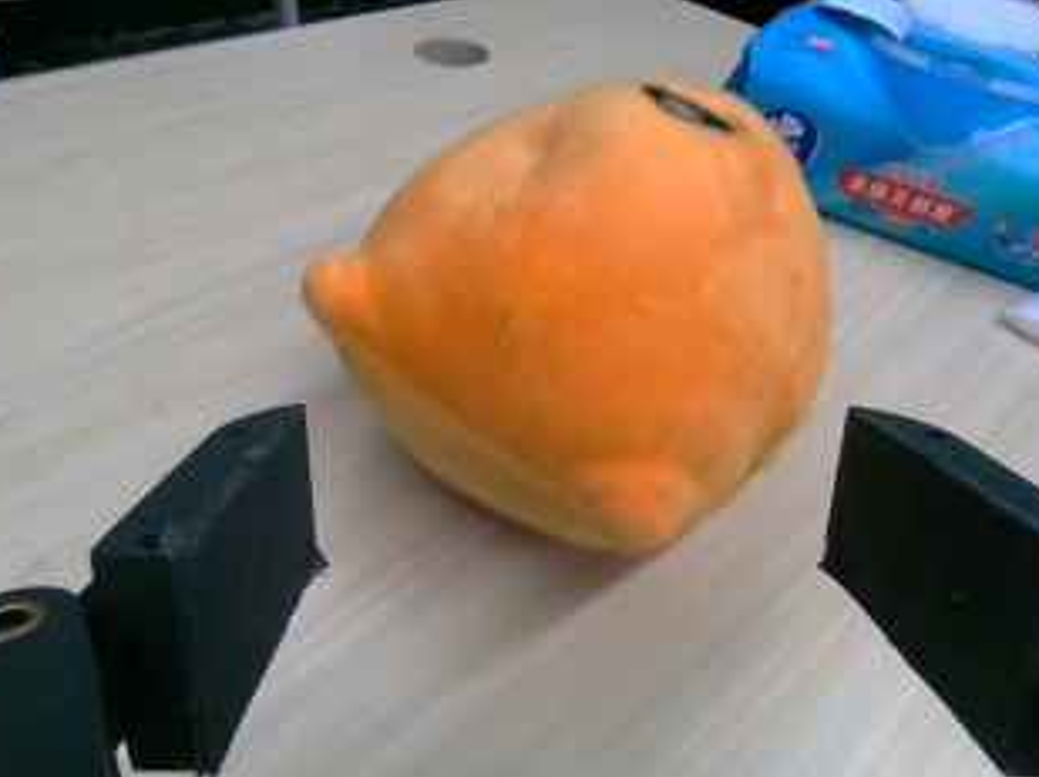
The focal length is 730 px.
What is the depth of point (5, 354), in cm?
25.1
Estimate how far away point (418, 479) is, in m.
0.23
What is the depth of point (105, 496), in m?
0.21
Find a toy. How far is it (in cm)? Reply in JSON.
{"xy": [586, 301], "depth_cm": 15.8}
